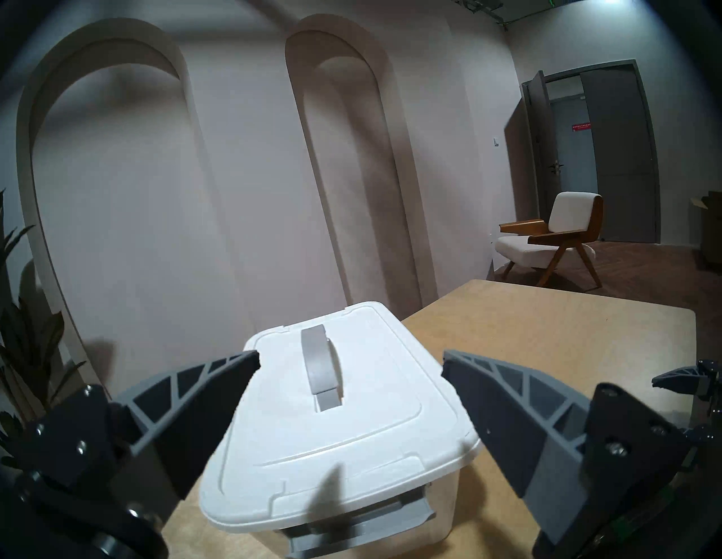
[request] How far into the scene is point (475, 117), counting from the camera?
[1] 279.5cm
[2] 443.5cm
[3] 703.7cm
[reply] [1]
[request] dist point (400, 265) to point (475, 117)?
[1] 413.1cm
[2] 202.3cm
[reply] [2]
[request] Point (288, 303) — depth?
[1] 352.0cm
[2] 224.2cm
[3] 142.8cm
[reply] [3]
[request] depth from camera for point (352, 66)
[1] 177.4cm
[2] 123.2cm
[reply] [1]
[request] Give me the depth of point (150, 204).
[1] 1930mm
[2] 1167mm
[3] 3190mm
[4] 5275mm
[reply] [2]
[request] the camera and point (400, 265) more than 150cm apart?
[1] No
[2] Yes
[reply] [2]
